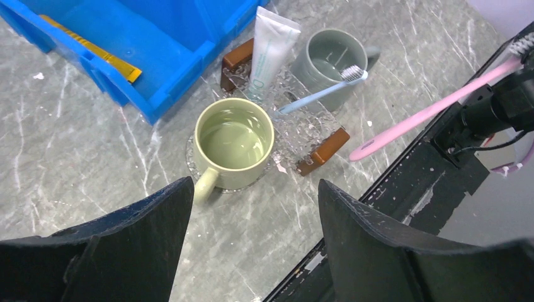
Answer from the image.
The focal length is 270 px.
Side of the green mug seen at <234, 130> with respect to the end effector: left or right? Use a full sentence.
Answer: The lateral correction needed for the green mug seen at <234, 130> is to the left.
Side of the white toothpaste tube seen at <277, 31> with respect to the end effector: left or right? Use a full sentence.
Answer: The lateral correction needed for the white toothpaste tube seen at <277, 31> is to the right.
Side of the pink toothbrush seen at <511, 65> with respect to the end effector: left or right? Use a full sentence.
Answer: The lateral correction needed for the pink toothbrush seen at <511, 65> is to the right.
Side of the pale blue toothbrush seen at <352, 75> with respect to the end effector: left or right? Use a full sentence.
Answer: The lateral correction needed for the pale blue toothbrush seen at <352, 75> is to the right.
Side of the grey mug seen at <332, 51> with respect to the end effector: left or right? Use a full sentence.
Answer: The lateral correction needed for the grey mug seen at <332, 51> is to the right.
What distance along the pointing axis separates the jaws from the pale blue toothbrush seen at <352, 75>? Use a full sentence.
Answer: Along the tool axis, the pale blue toothbrush seen at <352, 75> sits beyond the tool tip by 139 mm.
